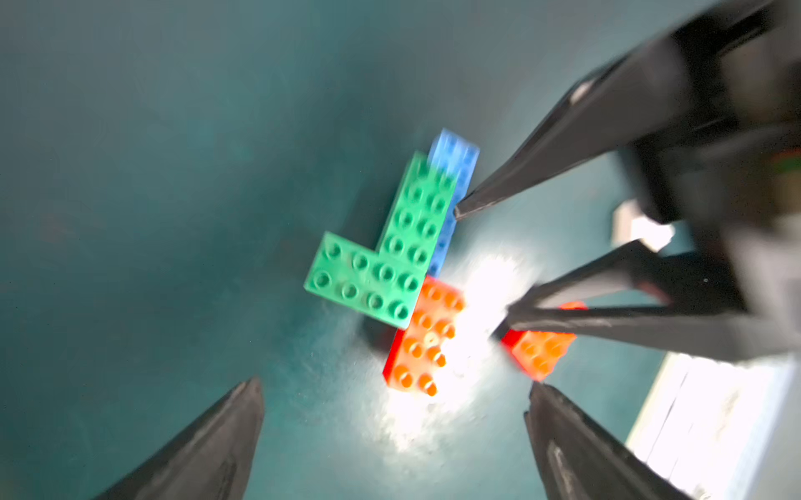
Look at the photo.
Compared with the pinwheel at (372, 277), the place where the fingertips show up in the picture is lower.
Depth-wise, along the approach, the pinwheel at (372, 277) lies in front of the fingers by 7.5 cm.
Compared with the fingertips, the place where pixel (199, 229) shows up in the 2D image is higher.
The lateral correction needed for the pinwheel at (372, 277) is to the left.
